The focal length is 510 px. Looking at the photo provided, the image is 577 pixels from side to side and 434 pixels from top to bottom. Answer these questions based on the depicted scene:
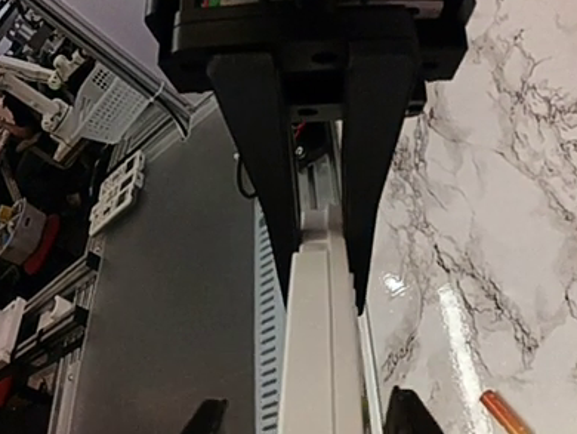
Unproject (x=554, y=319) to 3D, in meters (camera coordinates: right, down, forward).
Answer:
(0.172, 0.070, 0.299)

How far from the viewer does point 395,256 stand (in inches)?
16.48

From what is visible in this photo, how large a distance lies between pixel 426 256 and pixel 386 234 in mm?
51

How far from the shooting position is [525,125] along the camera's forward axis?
15.15 inches

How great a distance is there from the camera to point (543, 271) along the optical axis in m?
0.319

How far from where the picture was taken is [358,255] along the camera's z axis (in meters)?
0.145

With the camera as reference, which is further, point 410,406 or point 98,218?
point 98,218

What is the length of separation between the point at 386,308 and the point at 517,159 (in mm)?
158

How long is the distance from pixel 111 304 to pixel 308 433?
28.13 inches

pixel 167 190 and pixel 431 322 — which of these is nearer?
pixel 431 322

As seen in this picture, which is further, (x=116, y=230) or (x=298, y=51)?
(x=116, y=230)

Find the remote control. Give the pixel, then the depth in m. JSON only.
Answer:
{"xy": [318, 402], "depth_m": 0.089}

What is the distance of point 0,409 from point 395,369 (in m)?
0.907

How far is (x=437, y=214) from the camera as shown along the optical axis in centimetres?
40.9

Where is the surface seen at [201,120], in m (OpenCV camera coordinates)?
(-0.145, -0.158, 0.830)

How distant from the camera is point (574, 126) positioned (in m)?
0.348

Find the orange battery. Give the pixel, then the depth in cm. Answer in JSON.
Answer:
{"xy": [502, 416], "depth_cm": 28.6}

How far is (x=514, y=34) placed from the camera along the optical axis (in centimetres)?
43.8

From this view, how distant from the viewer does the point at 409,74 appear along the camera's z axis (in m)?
0.132
